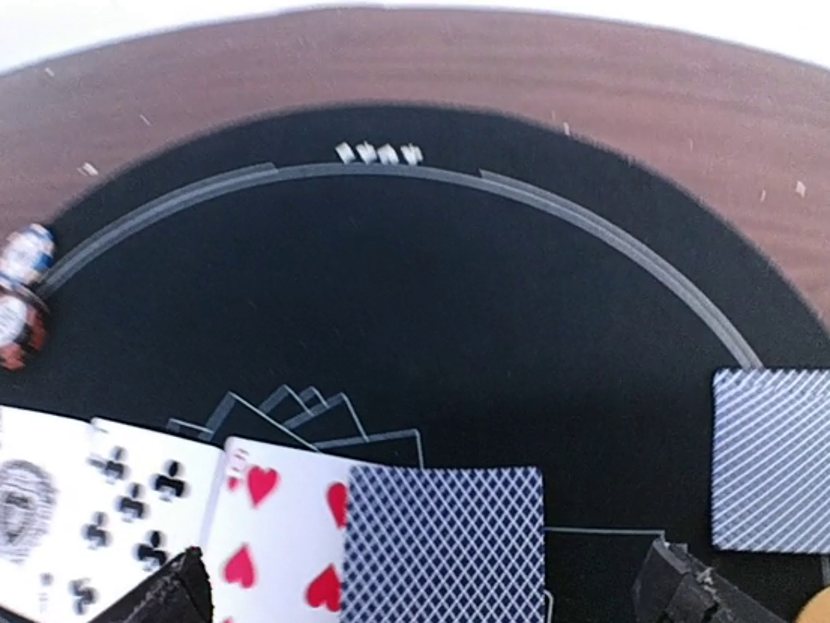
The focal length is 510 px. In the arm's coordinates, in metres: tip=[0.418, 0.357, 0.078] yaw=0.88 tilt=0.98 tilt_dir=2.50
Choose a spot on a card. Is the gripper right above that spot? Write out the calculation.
Card: at (146, 482)
Where the gripper would land: (444, 591)
Offset right in the image ≈ -0.106 m
Offset up in the image ≈ 0.031 m
Image right, in the arm's axes = (cos(yaw), sin(yaw)) = (cos(0.88), sin(0.88)) = (0.637, 0.771)
Image up, in the arm's axes = (-sin(yaw), cos(yaw)) = (-0.771, 0.637)
Move = offset right * image right + offset up * image up = -0.106 * (0.637, 0.771) + 0.031 * (-0.771, 0.637) = (-0.091, -0.062) m
Goal = tip + move = (0.418, 0.357) + (-0.091, -0.062) = (0.327, 0.295) m
Distance to move = sqrt((-0.091)^2 + (-0.062)^2) = 0.110 m
Lined up (within 0.02 m)? 0.110 >= 0.02, so no
